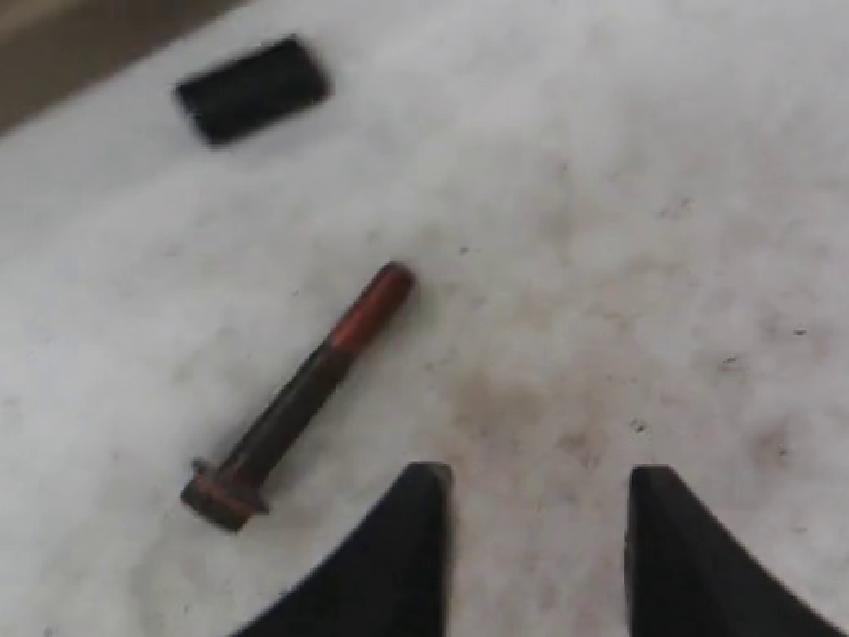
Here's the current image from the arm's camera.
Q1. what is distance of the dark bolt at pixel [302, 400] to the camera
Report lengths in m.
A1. 0.193

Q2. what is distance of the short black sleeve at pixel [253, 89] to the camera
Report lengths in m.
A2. 0.203

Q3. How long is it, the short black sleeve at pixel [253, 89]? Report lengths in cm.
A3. 3.5

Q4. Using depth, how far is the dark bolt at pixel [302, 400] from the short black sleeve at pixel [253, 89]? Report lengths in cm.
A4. 7.9

